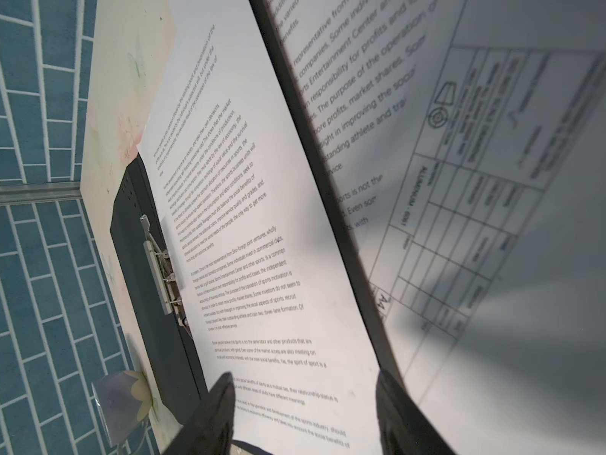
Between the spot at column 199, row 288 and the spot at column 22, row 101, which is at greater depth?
spot at column 22, row 101
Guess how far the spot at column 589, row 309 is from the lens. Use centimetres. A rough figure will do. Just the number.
7
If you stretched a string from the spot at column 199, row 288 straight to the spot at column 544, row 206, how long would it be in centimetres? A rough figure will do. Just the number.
24
